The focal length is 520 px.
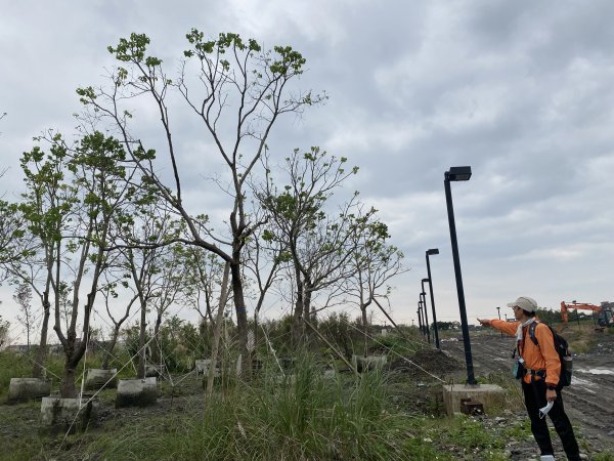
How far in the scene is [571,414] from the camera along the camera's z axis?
7762 mm

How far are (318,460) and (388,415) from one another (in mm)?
828

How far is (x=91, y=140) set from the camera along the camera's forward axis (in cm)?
878

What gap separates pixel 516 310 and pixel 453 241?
401 centimetres

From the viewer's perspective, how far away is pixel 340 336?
619 inches

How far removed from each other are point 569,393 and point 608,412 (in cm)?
218

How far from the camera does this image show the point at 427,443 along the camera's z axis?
5004 millimetres

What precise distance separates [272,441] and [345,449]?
1.93 ft

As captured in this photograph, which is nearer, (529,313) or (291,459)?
(291,459)

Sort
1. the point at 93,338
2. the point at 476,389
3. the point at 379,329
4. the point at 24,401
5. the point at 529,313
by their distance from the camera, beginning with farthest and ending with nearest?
1. the point at 379,329
2. the point at 93,338
3. the point at 24,401
4. the point at 476,389
5. the point at 529,313

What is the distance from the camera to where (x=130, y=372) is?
17875 mm

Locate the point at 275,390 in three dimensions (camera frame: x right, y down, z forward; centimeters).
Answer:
(-28, 142, 458)

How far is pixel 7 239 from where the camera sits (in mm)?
11617

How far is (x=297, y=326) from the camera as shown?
22.9 feet

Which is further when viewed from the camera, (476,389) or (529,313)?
(476,389)

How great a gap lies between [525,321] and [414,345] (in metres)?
7.17

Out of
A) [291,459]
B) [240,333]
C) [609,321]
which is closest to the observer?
[291,459]

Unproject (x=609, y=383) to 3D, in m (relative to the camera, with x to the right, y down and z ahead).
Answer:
(6.96, 3.52, 11.86)

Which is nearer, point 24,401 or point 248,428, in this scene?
point 248,428

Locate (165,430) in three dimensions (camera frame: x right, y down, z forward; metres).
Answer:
(-1.35, 1.90, 4.90)

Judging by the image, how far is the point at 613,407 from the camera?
8609 mm

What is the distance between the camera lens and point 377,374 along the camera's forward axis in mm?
4887

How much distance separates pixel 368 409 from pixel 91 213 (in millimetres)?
6102
